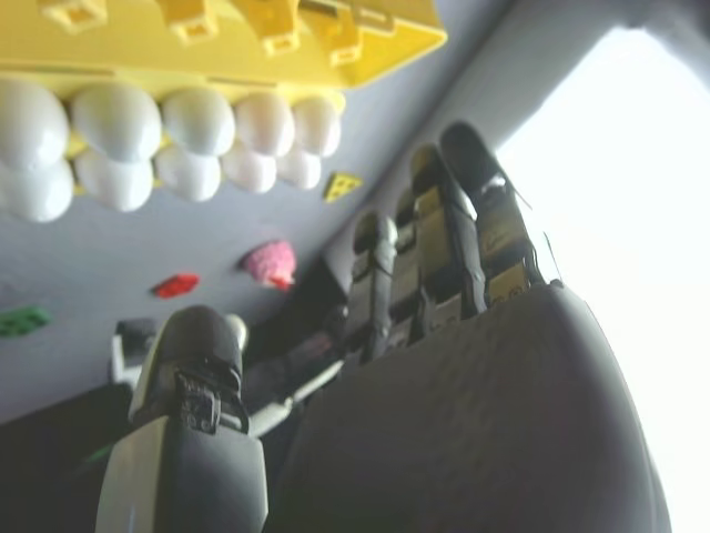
Which object lies further away from the lens, point (373, 93) or point (203, 108)? Answer in a sentence. -> Point (373, 93) is further away.
Say which is more distant from the camera: point (169, 58) or point (598, 228). Tell me briefly. -> Point (598, 228), I'd say.
How much farther from the camera is point (313, 57) than point (8, 106)? Answer in a sentence. -> It's 9.1 centimeters farther away.
In this picture, how far from the camera is point (545, 88)? Tell me briefly. -> Somewhere near 36.3 centimeters.
